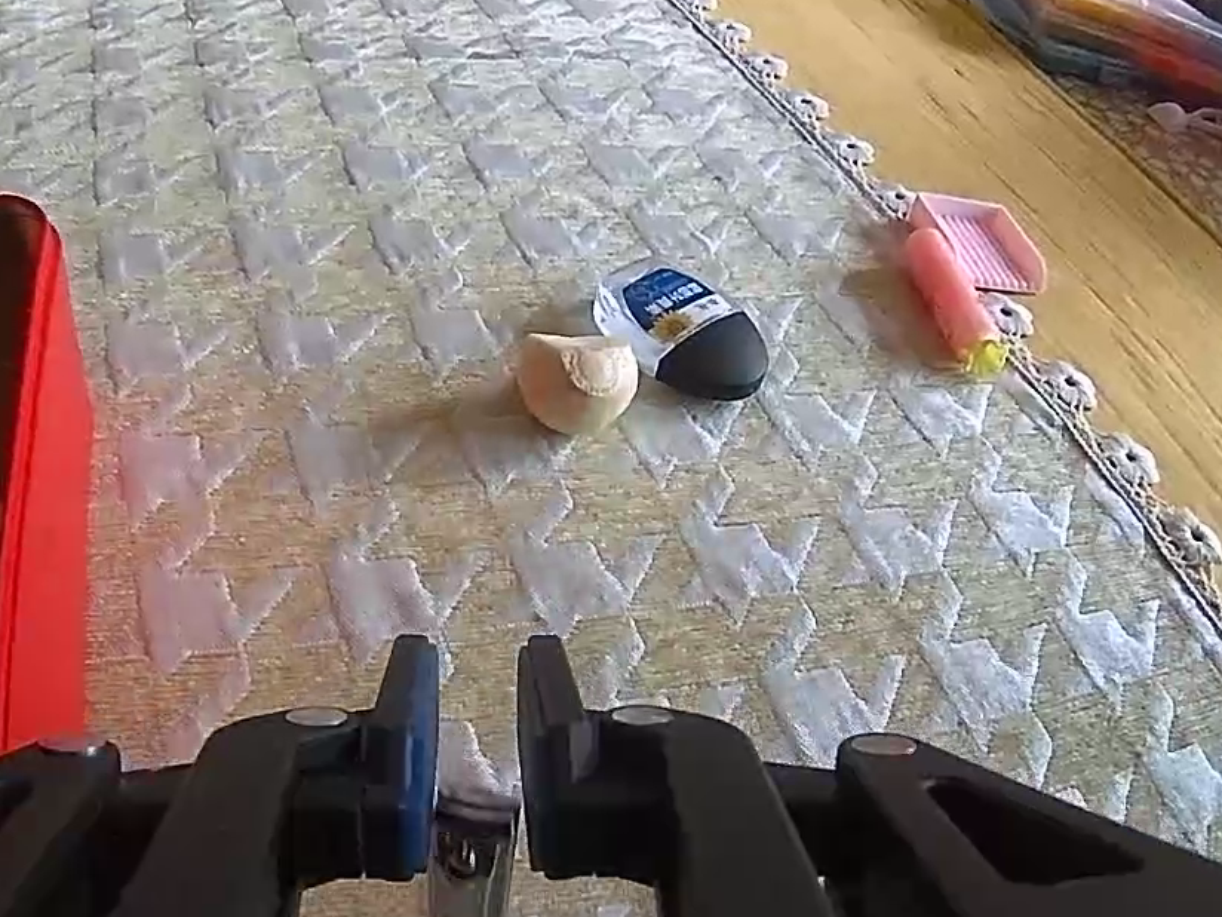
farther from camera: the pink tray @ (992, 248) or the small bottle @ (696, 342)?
the pink tray

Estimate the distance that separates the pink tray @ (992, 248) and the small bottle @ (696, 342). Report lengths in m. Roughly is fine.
Around 0.15m, point to point.

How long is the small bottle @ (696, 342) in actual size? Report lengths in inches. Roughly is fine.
I'd say 2in.

